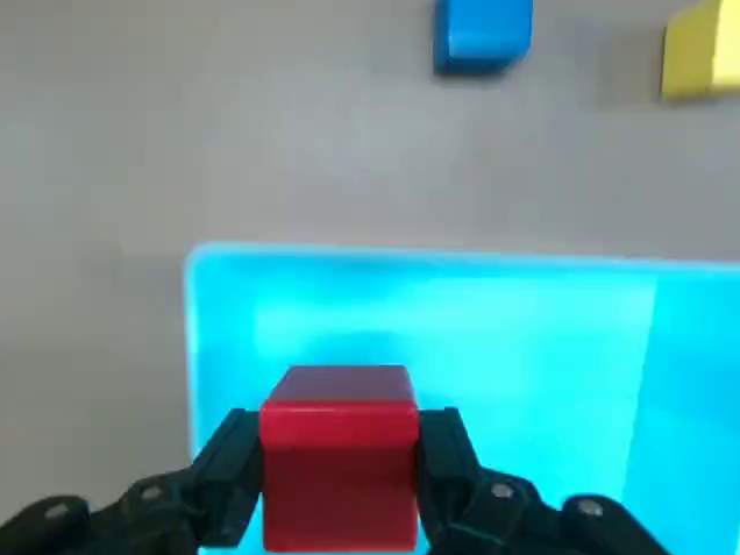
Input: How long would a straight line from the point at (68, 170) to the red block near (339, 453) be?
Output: About 30.1cm.
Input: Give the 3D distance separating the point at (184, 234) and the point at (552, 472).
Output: About 34.0cm.
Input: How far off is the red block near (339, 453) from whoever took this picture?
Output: About 12.4cm.
